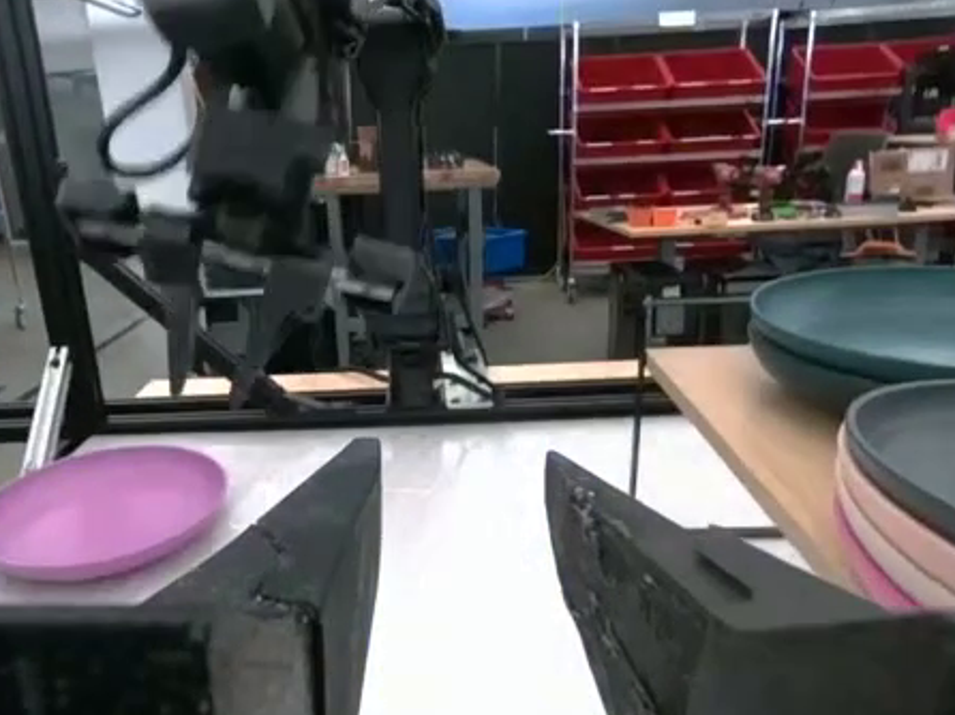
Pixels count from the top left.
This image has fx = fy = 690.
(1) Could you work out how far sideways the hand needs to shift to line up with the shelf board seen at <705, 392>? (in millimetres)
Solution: To line the gripper up with the shelf board seen at <705, 392>, it needs to move 167 mm to the right.
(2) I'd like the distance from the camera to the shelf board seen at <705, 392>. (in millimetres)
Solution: The distance between the camera and the shelf board seen at <705, 392> comes out to 385 mm.
